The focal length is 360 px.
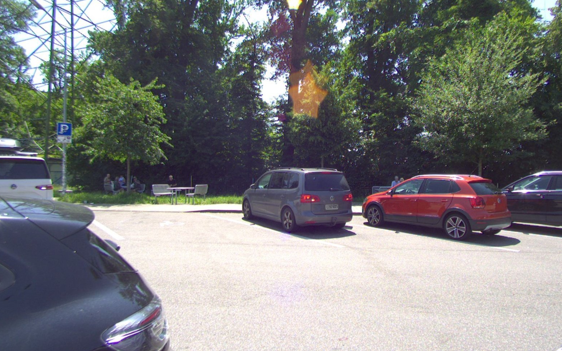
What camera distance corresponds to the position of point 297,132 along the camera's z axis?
1815 cm

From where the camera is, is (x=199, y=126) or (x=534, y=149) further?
(x=199, y=126)

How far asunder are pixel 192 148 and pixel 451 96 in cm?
1815

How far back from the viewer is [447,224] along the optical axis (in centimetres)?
846

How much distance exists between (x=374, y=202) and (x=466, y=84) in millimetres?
12315

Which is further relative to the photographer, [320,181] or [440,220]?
[320,181]

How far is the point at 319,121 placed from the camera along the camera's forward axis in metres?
17.5

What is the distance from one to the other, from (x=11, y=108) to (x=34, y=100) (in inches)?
367

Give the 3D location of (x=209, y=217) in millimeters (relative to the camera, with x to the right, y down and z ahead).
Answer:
(-2344, 1317, 11687)

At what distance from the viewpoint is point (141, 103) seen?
62.9 feet

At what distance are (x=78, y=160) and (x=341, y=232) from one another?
2875 cm

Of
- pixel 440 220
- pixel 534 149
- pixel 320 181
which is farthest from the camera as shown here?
pixel 534 149

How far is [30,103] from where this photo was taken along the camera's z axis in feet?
179

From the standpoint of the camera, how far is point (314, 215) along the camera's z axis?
28.6ft

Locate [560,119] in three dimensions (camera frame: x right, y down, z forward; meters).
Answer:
(15.22, -2.93, 19.49)

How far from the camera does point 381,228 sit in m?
9.80

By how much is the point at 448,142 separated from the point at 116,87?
53.8 ft

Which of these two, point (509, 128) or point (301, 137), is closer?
point (509, 128)

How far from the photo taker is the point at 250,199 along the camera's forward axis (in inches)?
443

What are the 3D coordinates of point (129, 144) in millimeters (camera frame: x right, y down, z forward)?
(-7457, -1441, 17629)

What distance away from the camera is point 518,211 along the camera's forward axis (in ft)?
32.0

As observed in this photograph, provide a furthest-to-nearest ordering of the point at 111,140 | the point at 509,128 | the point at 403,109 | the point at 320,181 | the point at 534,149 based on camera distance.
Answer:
the point at 403,109 → the point at 534,149 → the point at 111,140 → the point at 509,128 → the point at 320,181

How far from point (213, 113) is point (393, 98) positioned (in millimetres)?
15835
